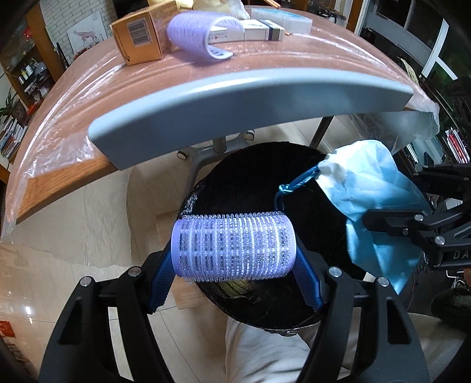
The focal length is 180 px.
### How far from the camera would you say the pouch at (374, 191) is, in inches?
The camera is 4.1 inches from the pouch at (374, 191).

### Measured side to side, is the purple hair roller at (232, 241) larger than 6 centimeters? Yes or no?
No

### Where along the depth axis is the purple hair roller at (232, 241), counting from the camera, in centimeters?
9.2 centimeters, roughly.

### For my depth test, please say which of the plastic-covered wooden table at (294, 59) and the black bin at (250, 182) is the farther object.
The black bin, by depth.

